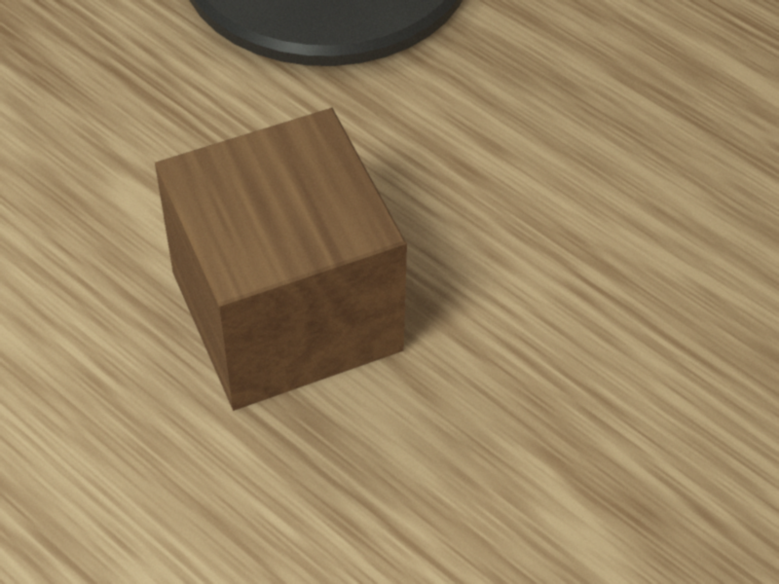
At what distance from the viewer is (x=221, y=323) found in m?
0.350

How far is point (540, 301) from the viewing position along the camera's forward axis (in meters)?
0.400

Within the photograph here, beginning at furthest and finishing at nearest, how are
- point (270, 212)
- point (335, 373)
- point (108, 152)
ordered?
1. point (108, 152)
2. point (335, 373)
3. point (270, 212)

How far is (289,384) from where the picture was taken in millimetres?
381

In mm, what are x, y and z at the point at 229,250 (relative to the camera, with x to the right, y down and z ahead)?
(-35, -9, 353)

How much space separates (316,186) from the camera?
36.4 centimetres

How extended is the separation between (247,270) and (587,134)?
12.2cm

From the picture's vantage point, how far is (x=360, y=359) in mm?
385

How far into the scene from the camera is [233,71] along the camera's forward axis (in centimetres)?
44.4

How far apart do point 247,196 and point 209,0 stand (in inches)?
4.18

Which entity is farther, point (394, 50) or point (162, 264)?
point (394, 50)

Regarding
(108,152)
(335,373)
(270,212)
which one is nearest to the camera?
(270,212)

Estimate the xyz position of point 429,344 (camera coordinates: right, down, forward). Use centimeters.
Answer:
(1.0, 1.3, 39.2)

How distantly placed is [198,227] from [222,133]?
3.10 inches

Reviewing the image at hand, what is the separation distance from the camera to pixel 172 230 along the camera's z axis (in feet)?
1.235

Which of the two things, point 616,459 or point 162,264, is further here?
point 162,264

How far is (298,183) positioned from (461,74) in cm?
9.6

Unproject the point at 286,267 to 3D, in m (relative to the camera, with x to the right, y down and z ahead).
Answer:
(-0.022, -0.005, 0.351)

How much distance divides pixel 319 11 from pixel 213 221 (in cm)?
11.0

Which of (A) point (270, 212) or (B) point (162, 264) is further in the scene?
(B) point (162, 264)

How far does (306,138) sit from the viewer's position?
14.66 inches

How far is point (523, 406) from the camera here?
38.2cm

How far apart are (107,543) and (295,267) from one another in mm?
75
